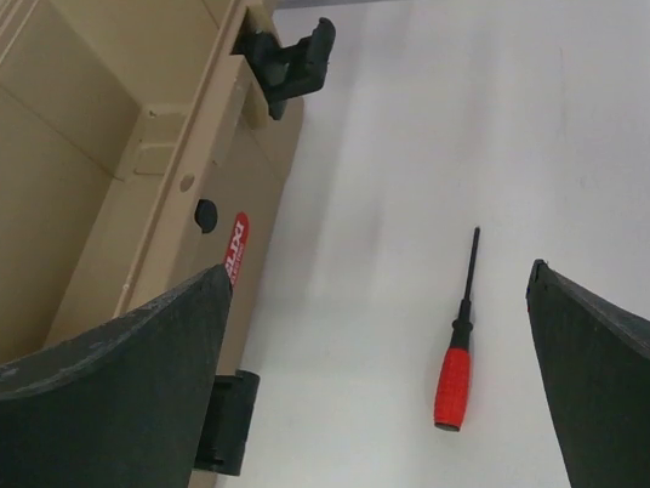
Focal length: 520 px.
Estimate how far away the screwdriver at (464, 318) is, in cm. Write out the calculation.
Actual span ≈ 16.6 cm
Opposite edges: (446, 430), (480, 229)
Span in pixels = √((480 − 446)² + (430 − 229)²) = 204 px
Depth = focal length × actual span / span in pixels = 520 × 16.6 / 204 = 42.3 cm
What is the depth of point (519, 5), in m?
0.569
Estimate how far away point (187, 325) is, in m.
0.117
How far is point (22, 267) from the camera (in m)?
0.442
